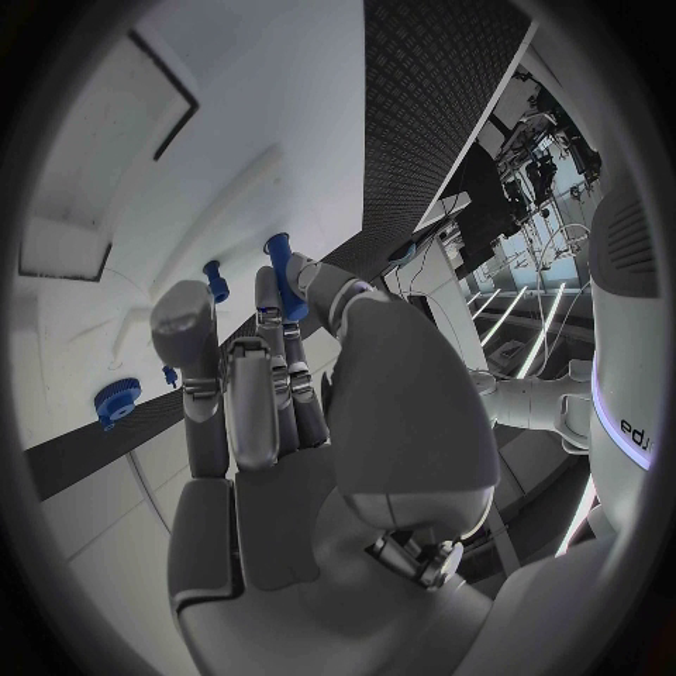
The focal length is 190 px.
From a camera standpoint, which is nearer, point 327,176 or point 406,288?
point 327,176

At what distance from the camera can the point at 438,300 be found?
1294 millimetres

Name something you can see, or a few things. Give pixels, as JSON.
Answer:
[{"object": "small blue flanged peg", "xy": [282, 278]}]

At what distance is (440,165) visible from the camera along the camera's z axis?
0.181 meters

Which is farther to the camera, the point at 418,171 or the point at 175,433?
the point at 175,433

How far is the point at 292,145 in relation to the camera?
77mm

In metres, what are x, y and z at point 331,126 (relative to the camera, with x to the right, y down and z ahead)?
(-0.001, -0.093, 0.079)

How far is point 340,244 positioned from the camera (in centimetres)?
23.4

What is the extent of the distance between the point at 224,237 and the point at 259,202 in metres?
0.028

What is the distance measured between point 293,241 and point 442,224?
0.596 metres

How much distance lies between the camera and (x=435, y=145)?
0.139 m

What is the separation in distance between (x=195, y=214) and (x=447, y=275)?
157.1 centimetres

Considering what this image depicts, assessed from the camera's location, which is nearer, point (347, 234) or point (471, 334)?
point (347, 234)

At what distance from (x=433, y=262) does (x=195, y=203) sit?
153.2cm

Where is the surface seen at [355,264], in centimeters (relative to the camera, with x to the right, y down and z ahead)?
(4.8, -12.5, 39.2)

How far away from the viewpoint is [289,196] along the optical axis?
0.109m

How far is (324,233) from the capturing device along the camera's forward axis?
18.1 centimetres

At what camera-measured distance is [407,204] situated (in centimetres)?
25.3
